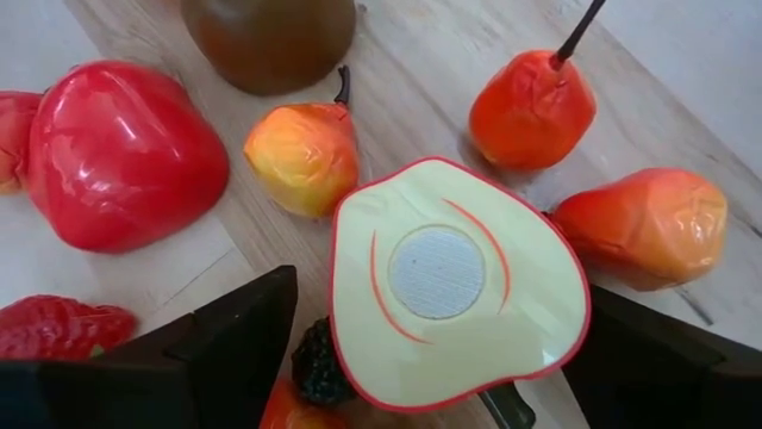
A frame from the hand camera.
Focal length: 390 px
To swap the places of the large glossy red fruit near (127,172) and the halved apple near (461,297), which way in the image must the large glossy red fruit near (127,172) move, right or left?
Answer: right
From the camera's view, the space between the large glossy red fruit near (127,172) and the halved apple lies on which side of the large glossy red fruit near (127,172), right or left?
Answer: right
